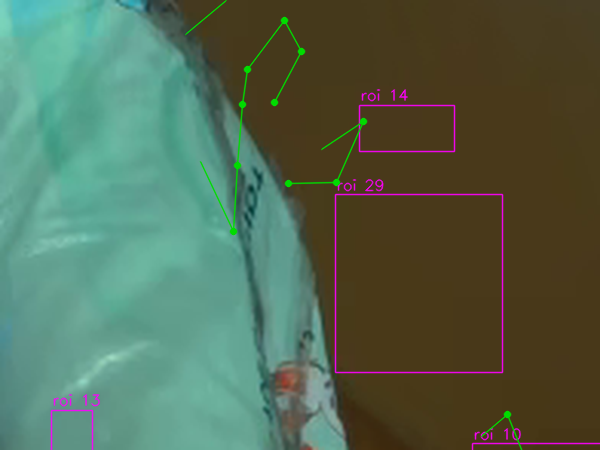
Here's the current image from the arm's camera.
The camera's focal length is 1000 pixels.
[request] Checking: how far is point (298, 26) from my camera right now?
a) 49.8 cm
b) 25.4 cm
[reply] b
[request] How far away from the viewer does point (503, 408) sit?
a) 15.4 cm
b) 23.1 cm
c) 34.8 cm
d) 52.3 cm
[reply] c
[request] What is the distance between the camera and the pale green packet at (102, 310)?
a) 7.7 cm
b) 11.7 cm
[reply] a
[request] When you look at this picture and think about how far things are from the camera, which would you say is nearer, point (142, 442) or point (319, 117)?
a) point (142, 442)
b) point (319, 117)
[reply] a
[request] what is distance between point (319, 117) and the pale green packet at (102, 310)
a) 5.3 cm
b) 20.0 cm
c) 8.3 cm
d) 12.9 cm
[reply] b
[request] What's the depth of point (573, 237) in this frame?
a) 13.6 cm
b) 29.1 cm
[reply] b
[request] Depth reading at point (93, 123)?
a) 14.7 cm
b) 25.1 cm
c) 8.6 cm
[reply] c
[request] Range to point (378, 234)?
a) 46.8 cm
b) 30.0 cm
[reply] b
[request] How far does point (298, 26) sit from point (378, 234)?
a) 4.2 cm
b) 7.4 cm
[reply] b
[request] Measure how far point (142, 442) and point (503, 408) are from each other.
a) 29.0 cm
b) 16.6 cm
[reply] a
